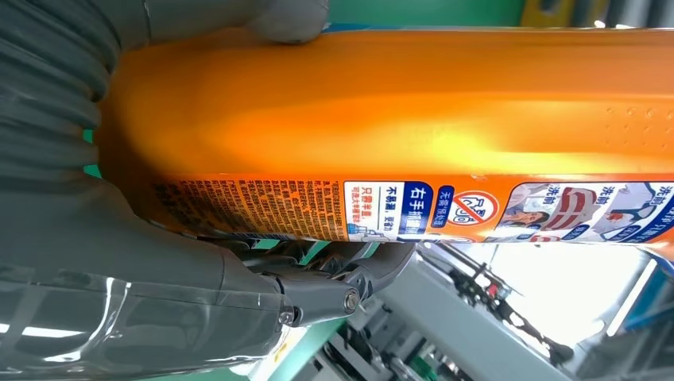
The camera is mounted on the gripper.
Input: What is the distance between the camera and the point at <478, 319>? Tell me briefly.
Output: Seen from the camera, the point at <478, 319> lies at a depth of 104.7 cm.
